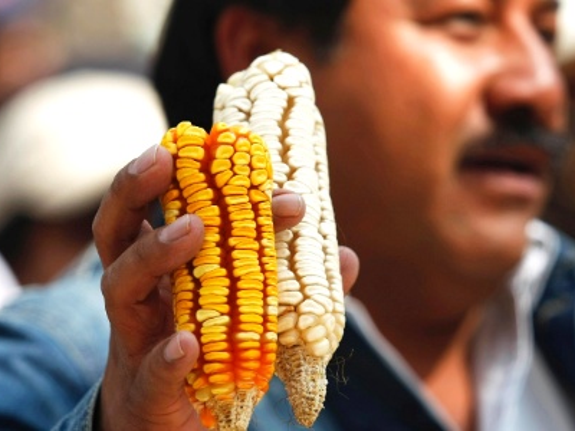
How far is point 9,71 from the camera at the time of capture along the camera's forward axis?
181 inches

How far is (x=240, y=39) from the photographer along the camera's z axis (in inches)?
75.9

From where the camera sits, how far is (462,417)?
232 cm

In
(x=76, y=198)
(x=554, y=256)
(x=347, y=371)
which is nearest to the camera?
(x=347, y=371)

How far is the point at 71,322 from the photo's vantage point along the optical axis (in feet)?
6.32

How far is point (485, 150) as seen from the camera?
2.13 meters

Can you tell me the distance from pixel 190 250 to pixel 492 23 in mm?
992

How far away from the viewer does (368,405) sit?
2112 mm

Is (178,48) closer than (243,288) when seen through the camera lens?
No

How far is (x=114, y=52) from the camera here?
4605 millimetres

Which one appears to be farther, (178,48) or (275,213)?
(178,48)

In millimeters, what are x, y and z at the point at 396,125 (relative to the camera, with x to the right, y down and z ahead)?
(149, -123, 2067)

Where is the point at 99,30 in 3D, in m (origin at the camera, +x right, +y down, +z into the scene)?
(-0.62, -0.61, 4.94)

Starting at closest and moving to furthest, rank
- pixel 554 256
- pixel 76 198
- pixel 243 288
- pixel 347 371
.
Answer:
1. pixel 243 288
2. pixel 347 371
3. pixel 554 256
4. pixel 76 198

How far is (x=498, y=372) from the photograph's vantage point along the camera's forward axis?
238 cm

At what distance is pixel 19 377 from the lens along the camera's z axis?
1855 millimetres

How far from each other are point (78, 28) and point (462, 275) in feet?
9.93

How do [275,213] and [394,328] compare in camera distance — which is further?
[394,328]

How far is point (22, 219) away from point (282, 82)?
93.4 inches

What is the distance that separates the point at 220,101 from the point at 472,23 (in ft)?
2.44

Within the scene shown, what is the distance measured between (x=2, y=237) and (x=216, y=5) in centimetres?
184

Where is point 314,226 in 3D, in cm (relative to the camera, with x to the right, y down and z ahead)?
(2, 1, 139)

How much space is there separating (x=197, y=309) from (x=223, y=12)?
0.80 meters
